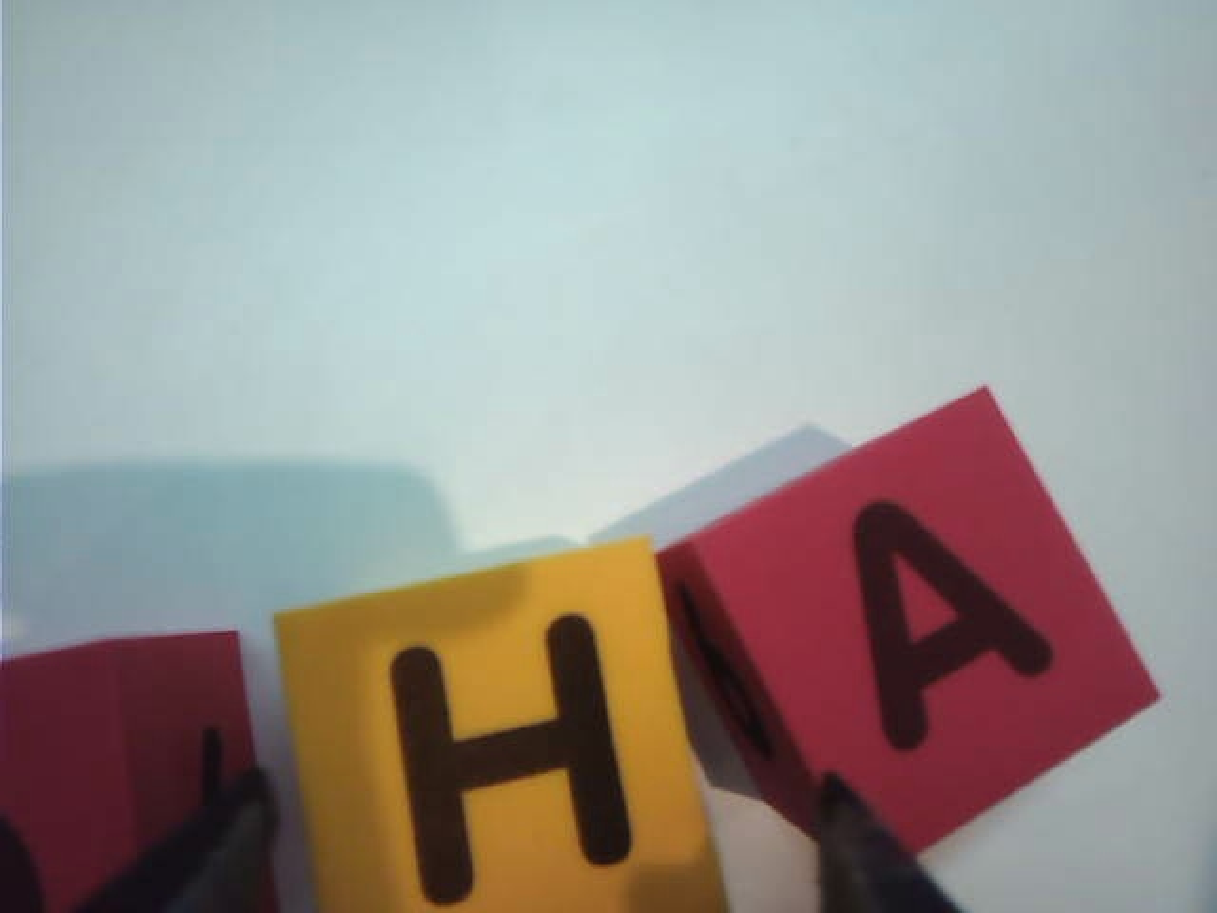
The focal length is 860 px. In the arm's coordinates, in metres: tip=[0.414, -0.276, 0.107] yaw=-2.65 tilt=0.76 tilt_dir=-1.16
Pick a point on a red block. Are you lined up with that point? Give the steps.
Red block: at (898, 622)
Going straight down, the gripper lands at: (541, 789)
Error right in the image ≈ 0.047 m
Error up in the image ≈ 0.022 m
Image right, in the arm's axes = (cos(yaw), sin(yaw)) = (cos(-2.65), sin(-2.65)) = (-0.882, -0.472)
Image up, in the arm's axes = (-sin(yaw), cos(yaw)) = (0.472, -0.882)
Move = error right × image right + error up × image up = 0.047 × (-0.882, -0.472) + 0.022 × (0.472, -0.882) = (-0.031, -0.042) m
New position = tip + move = (0.414, -0.276) + (-0.031, -0.042) = (0.383, -0.318) m
Length of the move = √((-0.031)² + (-0.042)²) = 0.052 m
Lined up (within 0.02 m)? 0.052 ≥ 0.02, so no
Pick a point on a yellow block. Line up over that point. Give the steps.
Yellow block: at (459, 794)
Going straight down, the gripper lands at: (541, 789)
Error right in the image ≈ -0.010 m
Error up in the image ≈ 0.000 m
Image right, in the arm's axes = (cos(yaw), sin(yaw)) = (cos(-2.65), sin(-2.65)) = (-0.882, -0.472)
Image up, in the arm's axes = (-sin(yaw), cos(yaw)) = (0.472, -0.882)
Move = error right × image right + error up × image up = -0.010 × (-0.882, -0.472) + 0.000 × (0.472, -0.882) = (0.009, 0.005) m
New position = tip + move = (0.414, -0.276) + (0.009, 0.005) = (0.423, -0.271) m
Length of the move = √(0.009² + 0.005²) = 0.010 m
Lined up already (within 0.02 m)? 0.010 < 0.02, so yes
